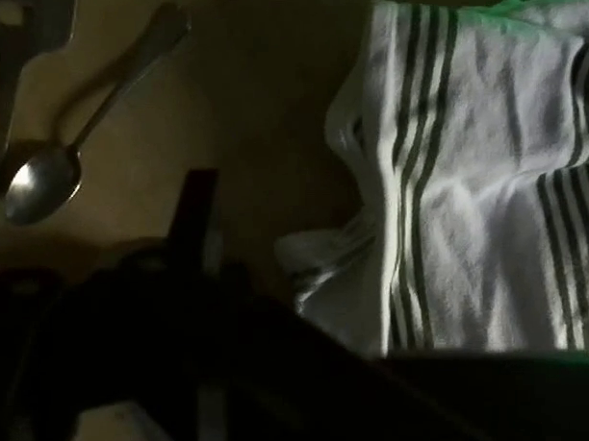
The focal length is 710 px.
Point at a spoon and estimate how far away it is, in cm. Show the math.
Pixel: (43, 186)
Edge pixels: (11, 221), (188, 18)
Span in pixels = sqrt((188 - 11)**2 + (221 - 18)**2) = 269 px
Actual span ~ 19.5 cm
Distance from the camera = focal length * actual span / span in pixels = 710 * 19.5 / 269 = 51.5 cm
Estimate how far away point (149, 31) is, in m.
0.520
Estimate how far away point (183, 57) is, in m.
0.518
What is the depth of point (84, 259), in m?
0.509
